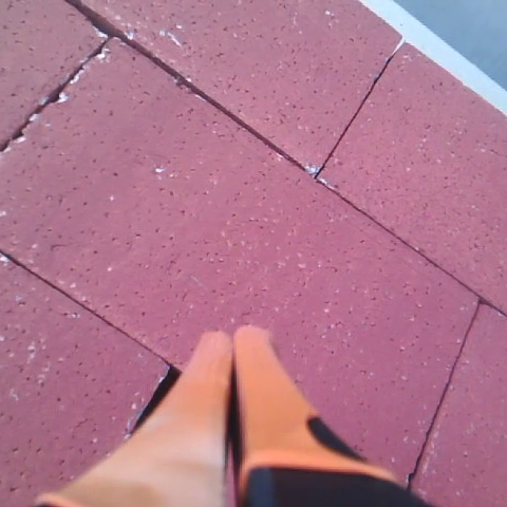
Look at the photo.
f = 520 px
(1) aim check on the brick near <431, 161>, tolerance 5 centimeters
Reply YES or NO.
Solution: NO.
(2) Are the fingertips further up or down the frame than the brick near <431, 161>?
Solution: Down.
